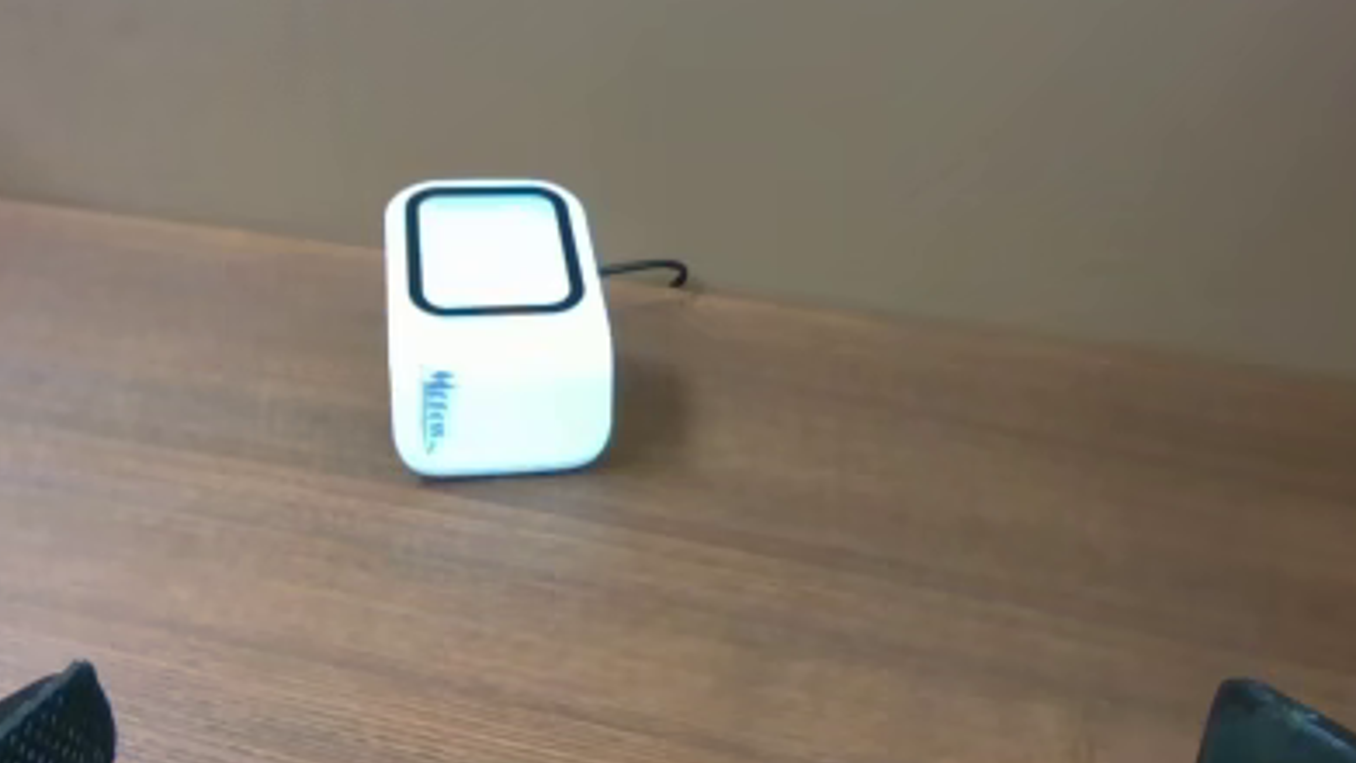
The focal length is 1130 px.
How wide should I open the fingers to get around the white scanner? Report lengths in meters. No need to be exact.
Best guess: 0.09 meters.
What distance is the white scanner from the camera at? Report lengths in meters. No need to be exact.
Somewhere near 0.45 meters.
